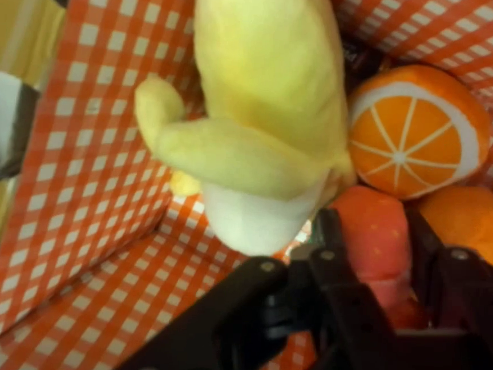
Input: The yellow banana plush is the target. Which way does the orange textured fruit near (420, 120) have to move in the image to reach it, right or left?
Output: left
Input: is the orange textured fruit near (420, 120) more than 23 mm across
(Y/N)
Output: Y
